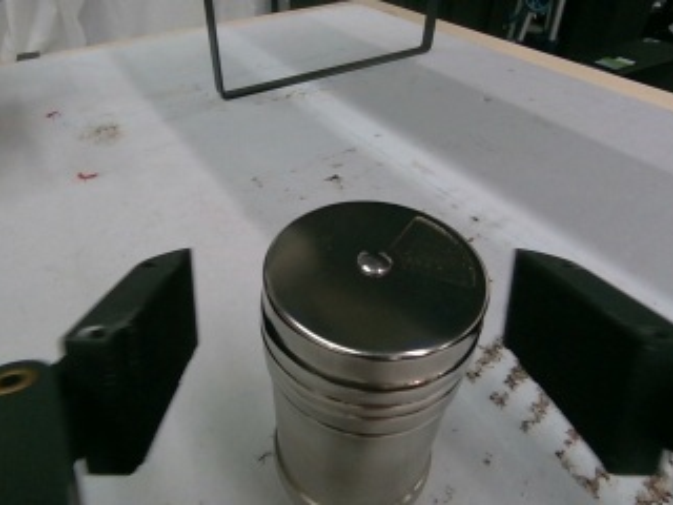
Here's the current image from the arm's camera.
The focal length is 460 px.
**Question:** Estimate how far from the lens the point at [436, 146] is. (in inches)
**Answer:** 11.0

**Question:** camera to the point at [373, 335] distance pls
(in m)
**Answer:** 0.070

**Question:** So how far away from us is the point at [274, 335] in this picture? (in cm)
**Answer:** 7.8

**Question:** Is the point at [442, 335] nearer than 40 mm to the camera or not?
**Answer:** No

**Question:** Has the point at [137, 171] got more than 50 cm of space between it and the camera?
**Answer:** No

